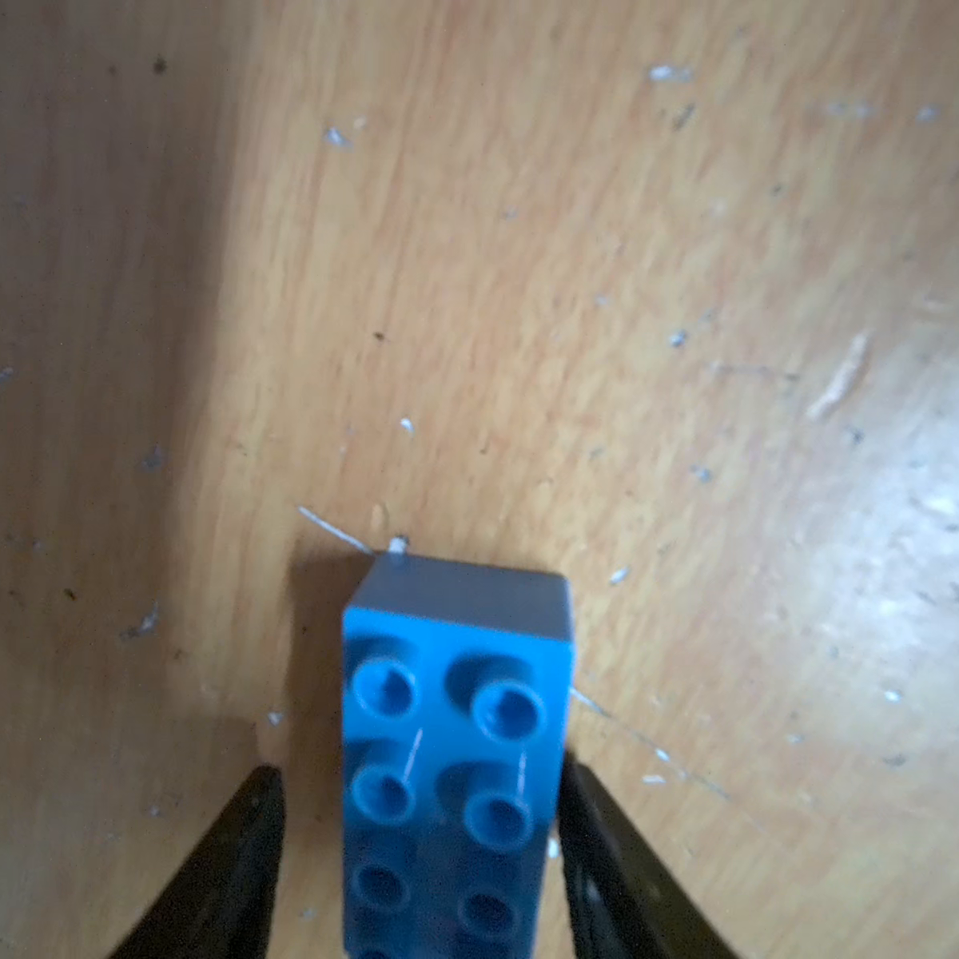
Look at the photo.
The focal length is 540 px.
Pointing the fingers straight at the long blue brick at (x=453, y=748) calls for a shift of 6 mm right and 23 mm up.
